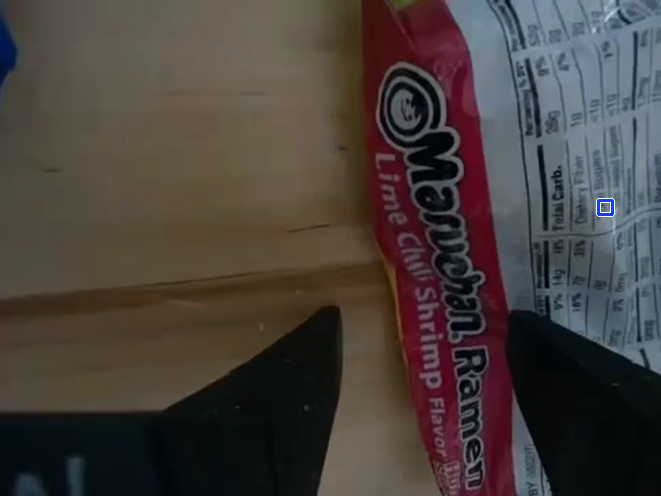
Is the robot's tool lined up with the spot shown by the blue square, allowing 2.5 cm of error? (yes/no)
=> no
